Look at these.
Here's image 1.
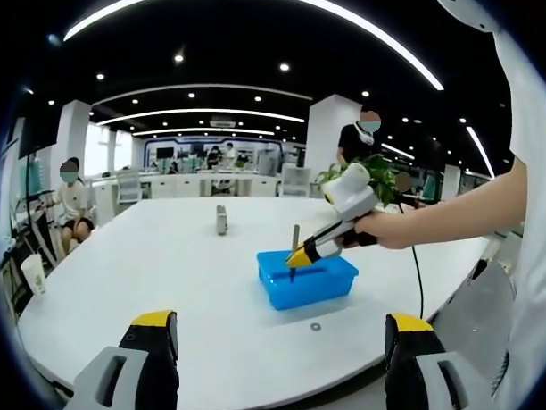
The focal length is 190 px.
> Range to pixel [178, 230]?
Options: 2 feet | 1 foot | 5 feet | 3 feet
2 feet
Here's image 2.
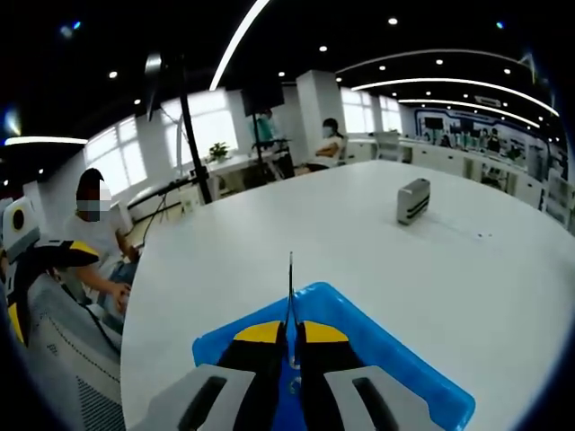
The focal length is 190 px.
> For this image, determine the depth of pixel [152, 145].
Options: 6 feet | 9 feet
9 feet
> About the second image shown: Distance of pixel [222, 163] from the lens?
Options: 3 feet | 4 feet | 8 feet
8 feet
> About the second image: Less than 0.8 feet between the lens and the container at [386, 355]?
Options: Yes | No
Yes
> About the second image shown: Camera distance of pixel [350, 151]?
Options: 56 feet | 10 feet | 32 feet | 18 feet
10 feet
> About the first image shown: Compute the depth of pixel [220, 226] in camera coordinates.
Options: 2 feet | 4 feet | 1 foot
2 feet
